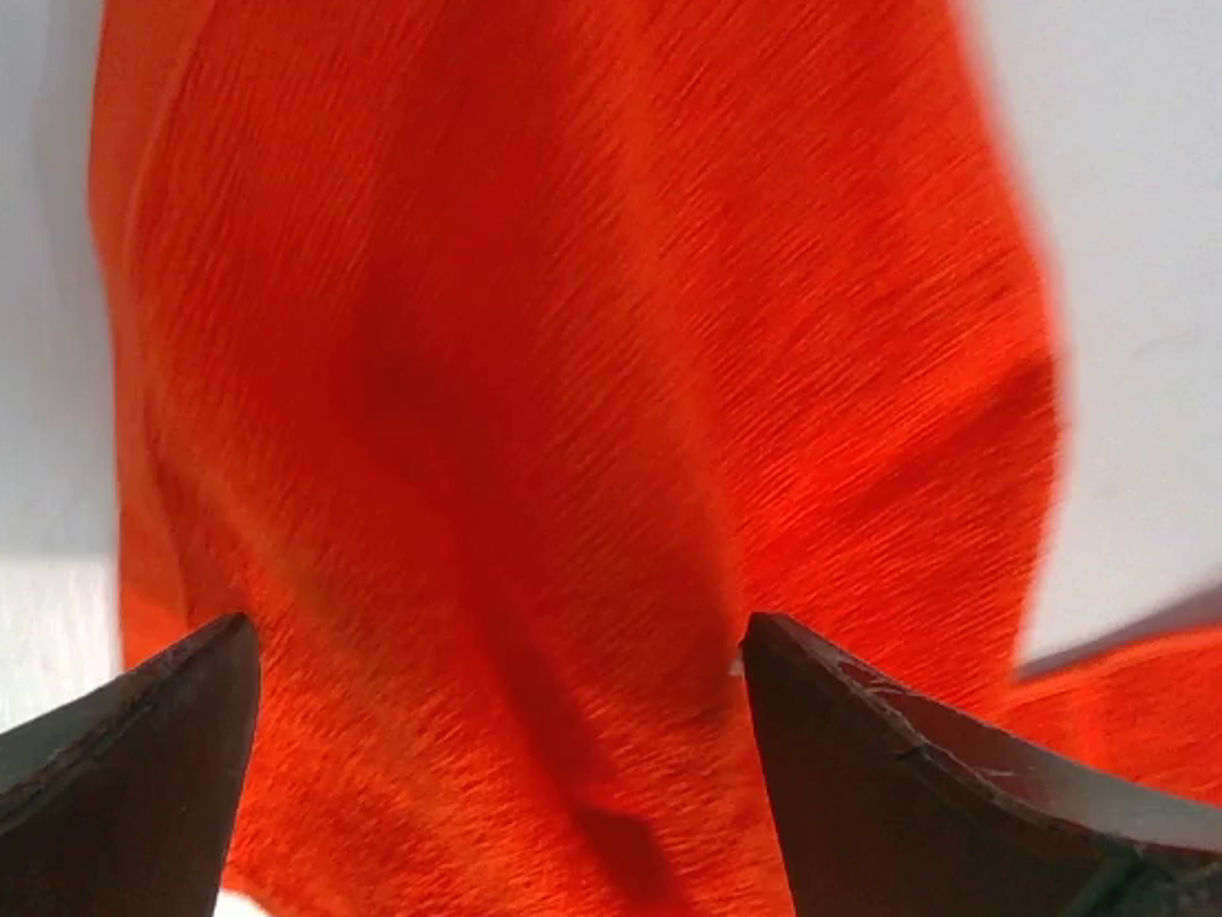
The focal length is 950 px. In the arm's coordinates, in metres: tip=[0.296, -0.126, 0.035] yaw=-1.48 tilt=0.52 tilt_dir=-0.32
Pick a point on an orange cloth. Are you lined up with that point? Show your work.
Orange cloth: pixel (580, 319)
Where the gripper would land: (501, 634)
Error right in the picture ~ 0.012 m
Error up in the picture ~ 0.048 m
Picture right, in the arm's axes = (cos(yaw), sin(yaw)) = (cos(-1.48), sin(-1.48)) = (0.091, -0.996)
Picture up, in the arm's axes = (-sin(yaw), cos(yaw)) = (0.996, 0.091)
Move = error right * picture right + error up * picture up = 0.012 * (0.091, -0.996) + 0.048 * (0.996, 0.091) = (0.049, -0.008) m
New position = tip + move = (0.296, -0.126) + (0.049, -0.008) = (0.345, -0.134) m
Length of the move = sqrt(0.049**2 + (-0.008)**2) = 0.050 m
Lined up (within 0.02 m)? 0.050 >= 0.02, so no
